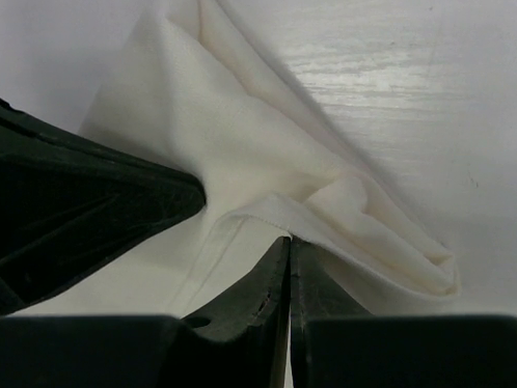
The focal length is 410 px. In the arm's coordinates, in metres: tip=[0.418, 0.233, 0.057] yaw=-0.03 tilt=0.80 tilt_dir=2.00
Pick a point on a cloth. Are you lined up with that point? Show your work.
Cloth: pixel (190, 101)
Where the gripper would land if lowered vertically: (320, 227)
Offset right in the picture ≈ -0.054 m
Offset up in the picture ≈ 0.053 m
Picture right, in the arm's axes = (cos(yaw), sin(yaw)) = (cos(-0.03), sin(-0.03)) = (1.000, -0.030)
Picture up, in the arm's axes = (-sin(yaw), cos(yaw)) = (0.030, 1.000)
Move = offset right * picture right + offset up * picture up = -0.054 * (1.000, -0.030) + 0.053 * (0.030, 1.000) = (-0.052, 0.055) m
Goal = tip + move = (0.418, 0.233) + (-0.052, 0.055) = (0.366, 0.288) m
Length of the move = sqrt((-0.052)^2 + 0.055^2) = 0.076 m
Lined up (within 0.02 m)? 0.076 >= 0.02, so no
